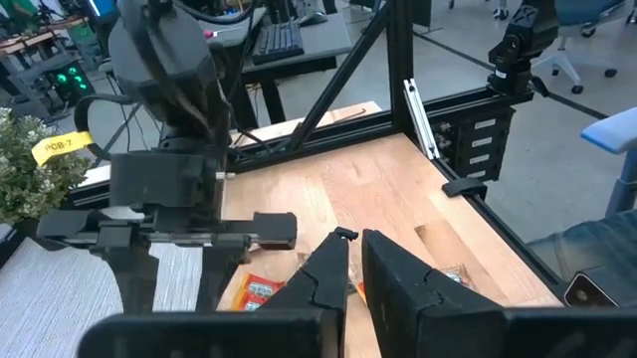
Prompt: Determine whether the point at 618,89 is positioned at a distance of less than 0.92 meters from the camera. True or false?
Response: false

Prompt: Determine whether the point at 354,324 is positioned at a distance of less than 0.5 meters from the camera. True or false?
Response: true

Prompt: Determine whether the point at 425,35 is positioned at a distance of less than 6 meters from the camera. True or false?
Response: true

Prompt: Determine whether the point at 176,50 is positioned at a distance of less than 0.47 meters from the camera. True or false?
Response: true

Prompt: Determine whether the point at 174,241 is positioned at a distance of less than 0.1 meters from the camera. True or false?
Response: false

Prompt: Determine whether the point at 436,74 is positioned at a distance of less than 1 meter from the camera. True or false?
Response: false

